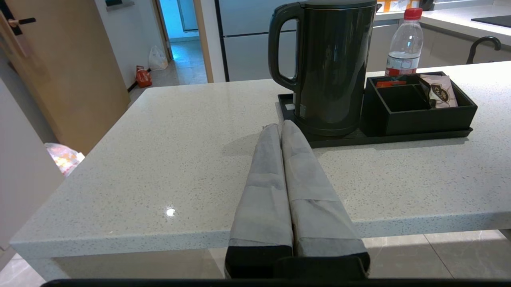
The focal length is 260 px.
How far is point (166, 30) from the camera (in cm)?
518.1
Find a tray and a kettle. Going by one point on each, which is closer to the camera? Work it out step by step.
Tray: at (359, 138), depth: about 51.6 cm
Kettle: at (334, 21), depth: about 43.5 cm
Comparison: 43.5 < 51.6
Closer: kettle
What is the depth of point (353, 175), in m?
0.45
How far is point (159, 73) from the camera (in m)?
4.43
